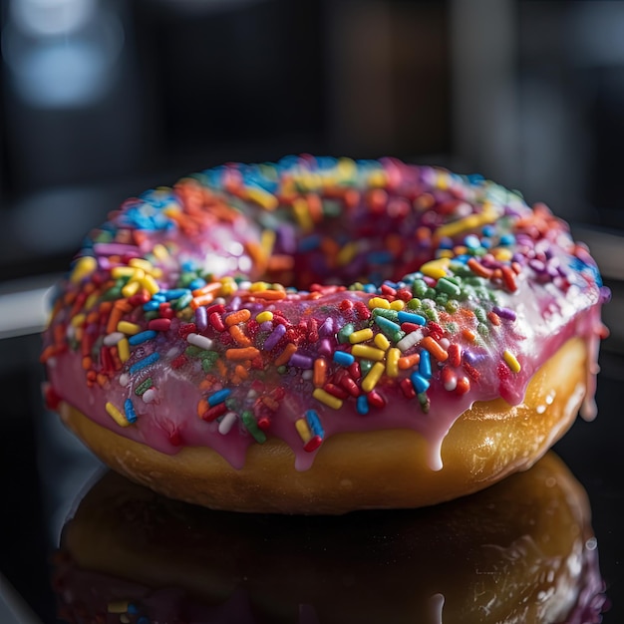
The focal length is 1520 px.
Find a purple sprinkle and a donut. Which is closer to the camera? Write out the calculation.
Purple sprinkle: pixel (116, 249), depth ≈ 26.2 cm
Donut: pixel (325, 335), depth ≈ 22.9 cm
Comparison: 22.9 < 26.2
Answer: donut
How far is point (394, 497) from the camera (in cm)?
23.3
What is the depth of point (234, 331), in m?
0.23
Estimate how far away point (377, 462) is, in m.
0.23
